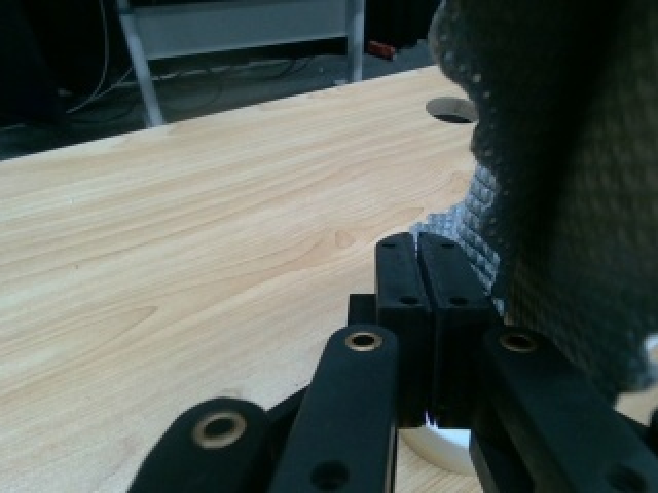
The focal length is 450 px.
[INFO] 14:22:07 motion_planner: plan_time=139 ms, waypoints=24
Camera-to-spot at <447, 136> range?

Its depth is about 34.6cm.

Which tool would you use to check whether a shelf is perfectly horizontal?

A spirit level

What is the Euclidean distance between the cloth seen at <601, 155> and the spot at <223, 337>?

The distance is about 18.1cm.

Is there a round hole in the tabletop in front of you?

Yes, near the far edge.

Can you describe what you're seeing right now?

My closed gripper is over a light wood-grain table, with a dark, textured, cloth-like material close to the camera on the right and a pale metal frame in the background.

The spot at <15, 395> — depth?

Looks like 19.4cm.

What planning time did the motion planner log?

The motion planner logged a planning time of 139 ms.

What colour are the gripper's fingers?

Black

Give me the depth of the cloth seen at <601, 155>.

Looks like 6.6cm.

